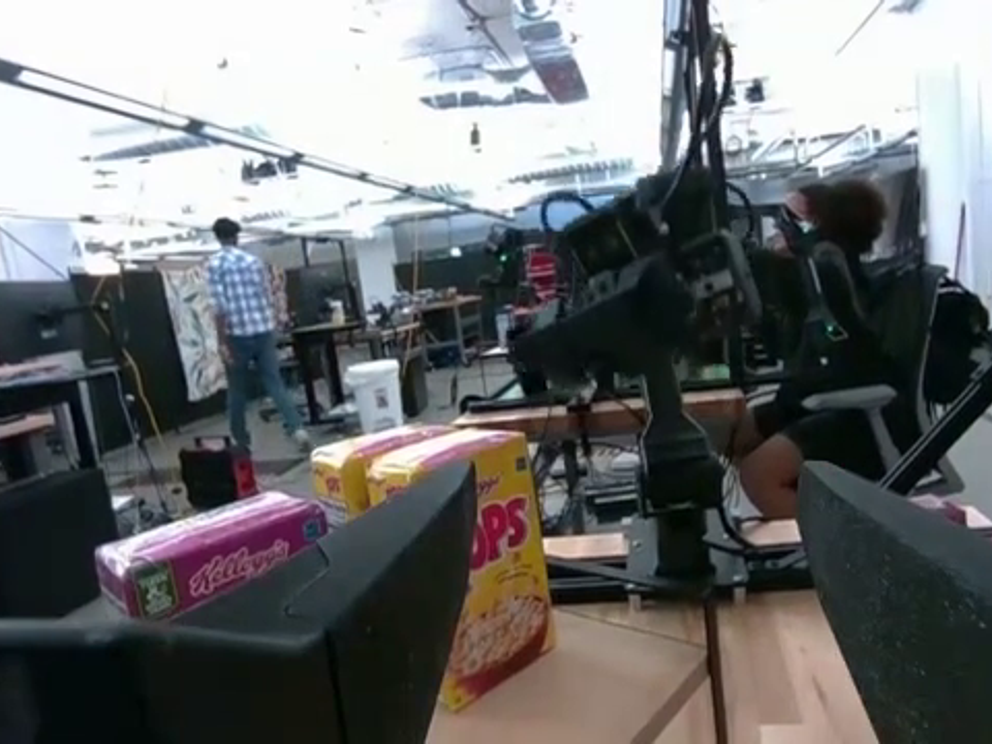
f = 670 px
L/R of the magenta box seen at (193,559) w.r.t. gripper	Left.
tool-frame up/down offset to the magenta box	Down by 8.5 cm.
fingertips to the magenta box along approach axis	10.2 cm.
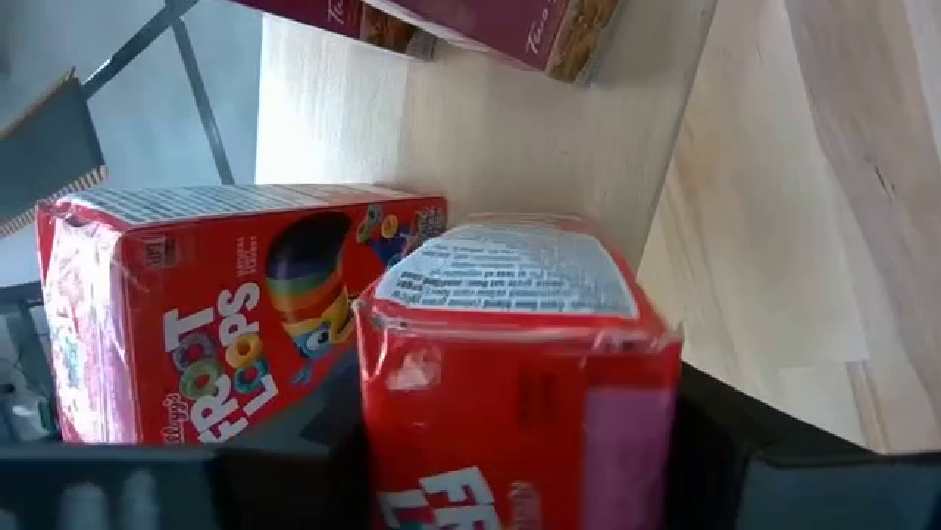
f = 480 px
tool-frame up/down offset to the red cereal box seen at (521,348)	Up by 2.6 cm.
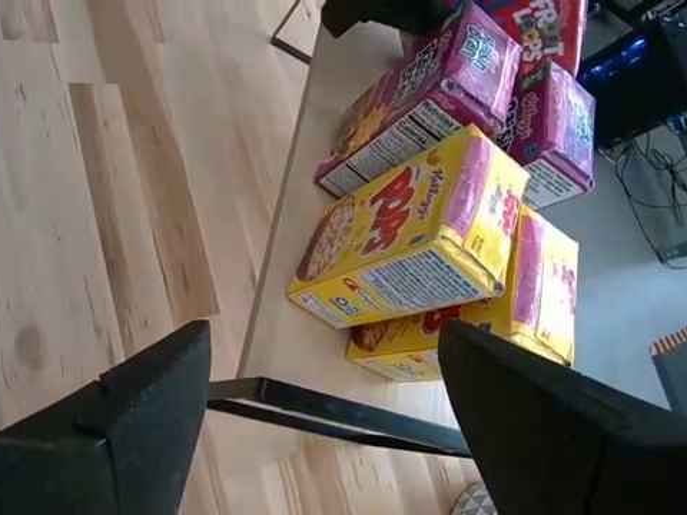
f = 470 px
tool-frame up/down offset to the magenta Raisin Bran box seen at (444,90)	Up by 5.3 cm.
